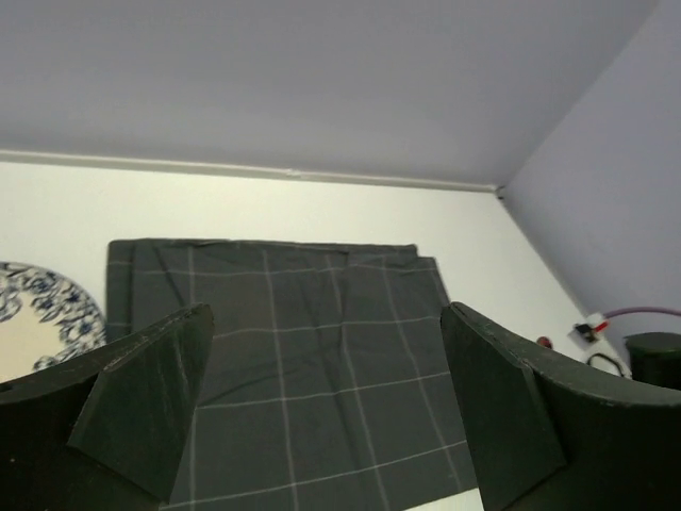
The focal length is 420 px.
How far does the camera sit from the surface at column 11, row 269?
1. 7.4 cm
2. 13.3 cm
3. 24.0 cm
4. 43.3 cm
4.
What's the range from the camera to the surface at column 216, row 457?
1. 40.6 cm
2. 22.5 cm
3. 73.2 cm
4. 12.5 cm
1.
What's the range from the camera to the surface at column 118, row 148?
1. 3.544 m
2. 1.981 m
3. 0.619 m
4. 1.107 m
3.
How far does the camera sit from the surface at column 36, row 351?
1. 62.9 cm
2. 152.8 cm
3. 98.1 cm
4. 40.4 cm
4.
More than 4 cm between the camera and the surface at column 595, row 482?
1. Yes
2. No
1.
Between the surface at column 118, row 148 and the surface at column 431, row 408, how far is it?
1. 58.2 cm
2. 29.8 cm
1.
